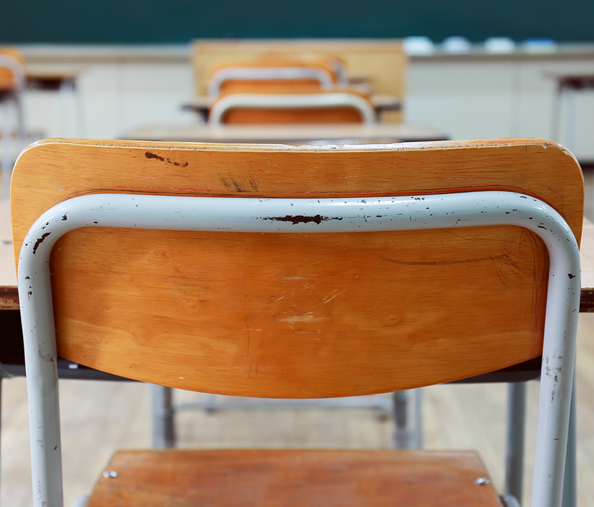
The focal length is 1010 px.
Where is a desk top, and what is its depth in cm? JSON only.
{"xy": [288, 133], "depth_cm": 205.9}
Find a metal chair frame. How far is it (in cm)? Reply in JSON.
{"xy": [268, 75], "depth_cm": 271.4}
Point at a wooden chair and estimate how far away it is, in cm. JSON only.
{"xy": [292, 107], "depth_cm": 229.6}
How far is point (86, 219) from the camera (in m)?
1.190
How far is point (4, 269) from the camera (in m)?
1.284
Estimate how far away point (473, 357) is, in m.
1.248
